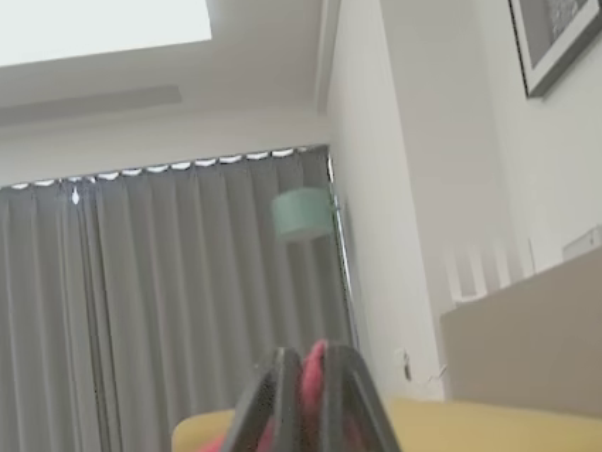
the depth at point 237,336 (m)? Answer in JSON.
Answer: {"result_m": 3.822}
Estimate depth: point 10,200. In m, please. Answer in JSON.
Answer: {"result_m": 3.978}
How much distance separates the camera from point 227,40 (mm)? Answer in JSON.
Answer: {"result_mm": 3383}
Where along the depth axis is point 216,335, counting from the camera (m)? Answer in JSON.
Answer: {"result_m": 3.821}
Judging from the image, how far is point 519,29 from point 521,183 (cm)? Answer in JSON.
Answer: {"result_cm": 39.3}
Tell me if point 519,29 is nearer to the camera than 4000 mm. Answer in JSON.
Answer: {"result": true}
